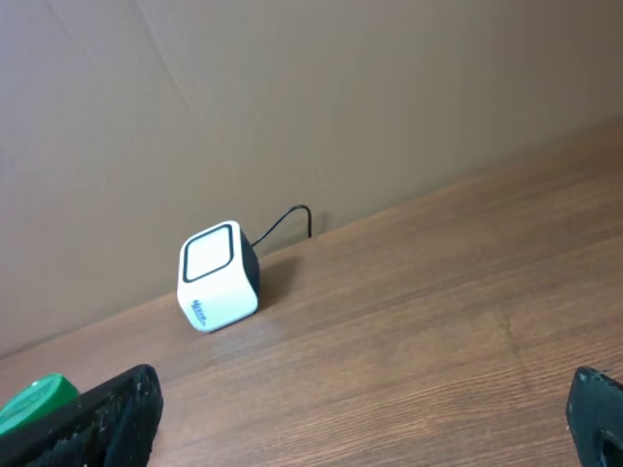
how far ahead of the gripper tips is the green lid at (x=51, y=390) along its axis
208 mm

In this picture, the green lid at (x=51, y=390) is left of the gripper or right?
left

Do the fingers need to come up or go down in the wrist cam's view to aim at the green lid at (x=51, y=390)?
down

